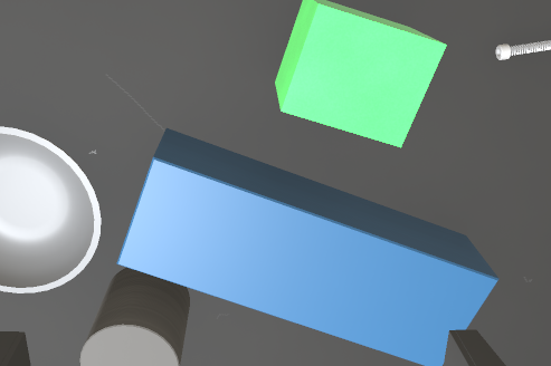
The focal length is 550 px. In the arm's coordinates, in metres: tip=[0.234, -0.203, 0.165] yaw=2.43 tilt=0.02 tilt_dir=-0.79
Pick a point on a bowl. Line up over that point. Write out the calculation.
Bowl: pixel (8, 209)
Spot straight below the gripper: (242, 148)
Offset right in the picture ≈ -0.109 m
Offset up in the picture ≈ -0.028 m
Picture right, in the arm's axes = (cos(yaw), sin(yaw)) = (cos(2.43), sin(2.43)) = (-0.757, 0.653)
Picture up, in the arm's axes = (-sin(yaw), cos(yaw)) = (-0.653, -0.757)
Move = offset right * picture right + offset up * picture up = -0.109 * (-0.757, 0.653) + (-0.028) * (-0.653, -0.757) = (0.101, -0.050) m
New position = tip + move = (0.234, -0.203) + (0.101, -0.050) = (0.335, -0.253) m
Length of the move = sqrt(0.101^2 + (-0.050)^2) = 0.113 m
Lined up to begin with (within 0.02 m)? 0.113 >= 0.02, so no
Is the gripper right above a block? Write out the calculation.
Block: pixel (303, 251)
Spot straight below the gripper: (242, 148)
Offset right in the picture ≈ 0.025 m
Offset up in the picture ≈ -0.031 m
Picture right, in the arm's axes = (cos(yaw), sin(yaw)) = (cos(2.43), sin(2.43)) = (-0.757, 0.653)
Picture up, in the arm's axes = (-sin(yaw), cos(yaw)) = (-0.653, -0.757)
Move = offset right * picture right + offset up * picture up = 0.025 * (-0.757, 0.653) + (-0.031) * (-0.653, -0.757) = (0.001, 0.040) m
New position = tip + move = (0.234, -0.203) + (0.001, 0.040) = (0.235, -0.163) m
Length of the move = sqrt(0.001^2 + 0.040^2) = 0.040 m
Lined up (within 0.02 m)? 0.040 >= 0.02, so no
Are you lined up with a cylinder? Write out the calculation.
Cylinder: pixel (139, 323)
Spot straight below the gripper: (242, 148)
Offset right in the picture ≈ -0.042 m
Offset up in the picture ≈ -0.060 m
Picture right, in the arm's axes = (cos(yaw), sin(yaw)) = (cos(2.43), sin(2.43)) = (-0.757, 0.653)
Picture up, in the arm's axes = (-sin(yaw), cos(yaw)) = (-0.653, -0.757)
Move = offset right * picture right + offset up * picture up = -0.042 * (-0.757, 0.653) + (-0.060) * (-0.653, -0.757) = (0.071, 0.018) m
New position = tip + move = (0.234, -0.203) + (0.071, 0.018) = (0.305, -0.185) m
Length of the move = sqrt(0.071^2 + 0.018^2) = 0.073 m
Lined up (within 0.02 m)? 0.073 >= 0.02, so no
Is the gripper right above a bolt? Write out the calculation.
Bolt: pixel (537, 47)
Spot straight below the gripper: (242, 148)
Offset right in the picture ≈ 0.119 m
Offset up in the picture ≈ 0.044 m
Picture right, in the arm's axes = (cos(yaw), sin(yaw)) = (cos(2.43), sin(2.43)) = (-0.757, 0.653)
Picture up, in the arm's axes = (-sin(yaw), cos(yaw)) = (-0.653, -0.757)
Move = offset right * picture right + offset up * picture up = 0.119 * (-0.757, 0.653) + 0.044 * (-0.653, -0.757) = (-0.119, 0.044) m
New position = tip + move = (0.234, -0.203) + (-0.119, 0.044) = (0.115, -0.159) m
Length of the move = sqrt((-0.119)^2 + 0.044^2) = 0.127 m
Lined up (within 0.02 m)? 0.127 >= 0.02, so no
